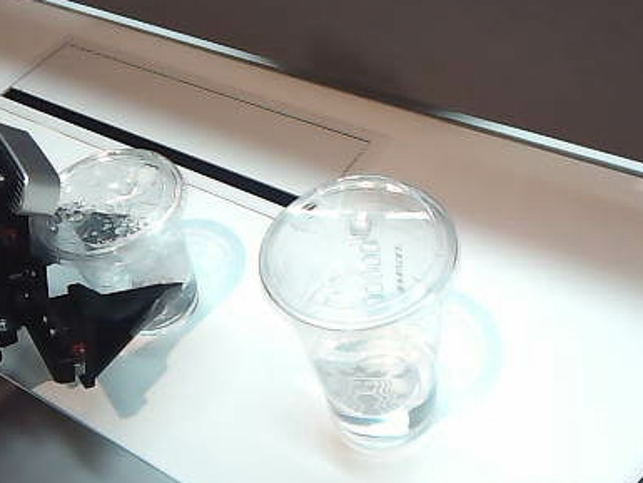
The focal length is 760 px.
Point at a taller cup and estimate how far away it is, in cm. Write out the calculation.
Position in the image: (356, 261)
Edge pixels: (306, 343), (455, 263)
Size in pixels = sqrt((455 - 306)^2 + (343 - 263)^2) = 169 px
Actual size: about 7.9 cm
Distance from the camera = focal length * actual size / size in pixels = 760 * 7.9 / 169 = 35.5 cm
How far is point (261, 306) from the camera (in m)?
0.54
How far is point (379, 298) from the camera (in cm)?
34.5
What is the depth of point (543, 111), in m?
0.56
